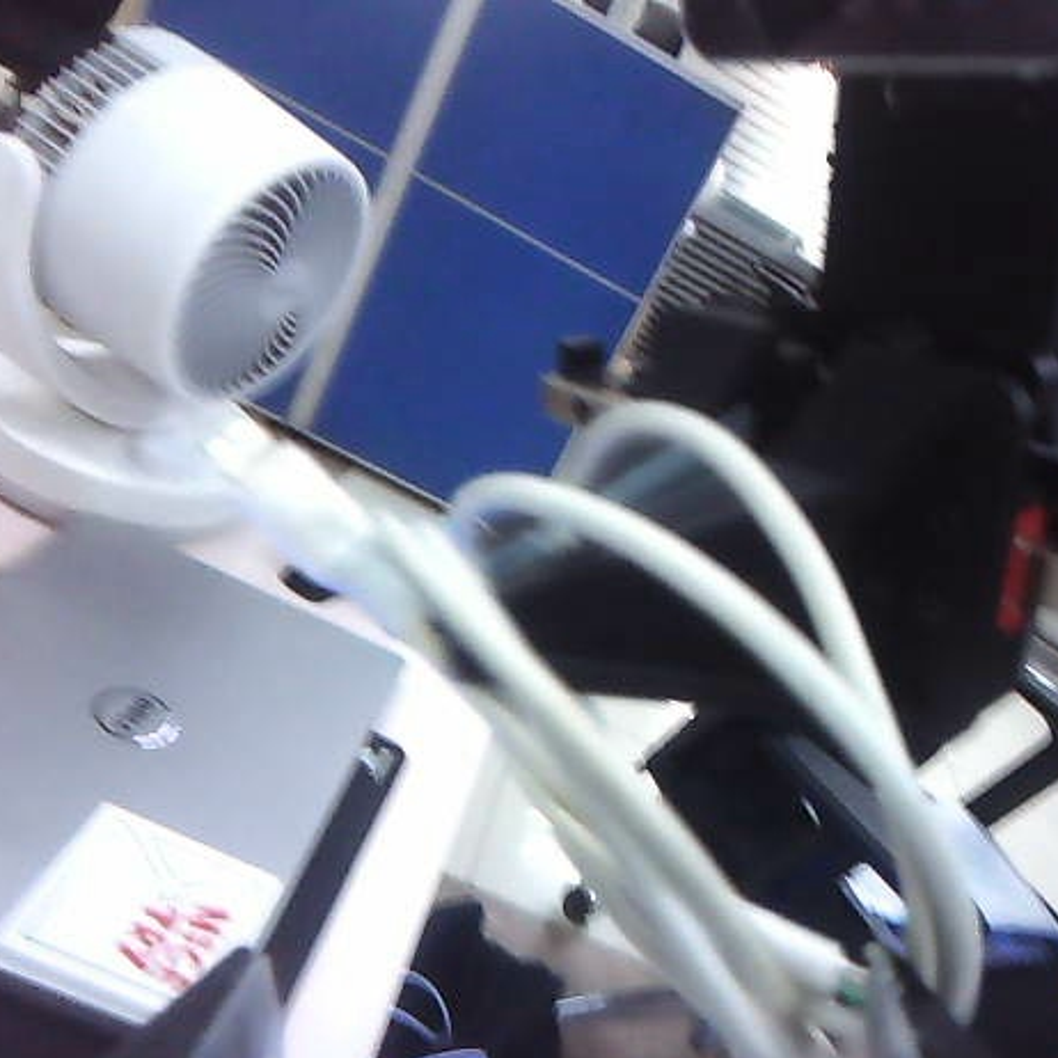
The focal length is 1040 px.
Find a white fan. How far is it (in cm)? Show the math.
Location: (156, 234)
Opposite edges: (13, 500), (226, 69)
Span in the image = sqrt((226 - 13)^2 + (500 - 69)^2) = 481 px
Physical span ≈ 31.4 cm
Distance = focal length * physical span / span in the image = 1040 * 31.4 / 481 = 67.9 cm
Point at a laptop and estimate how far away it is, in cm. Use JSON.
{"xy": [143, 743], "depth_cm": 55.3}
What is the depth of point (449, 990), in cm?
101.3
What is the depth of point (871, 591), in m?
0.15
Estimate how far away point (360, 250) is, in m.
0.78
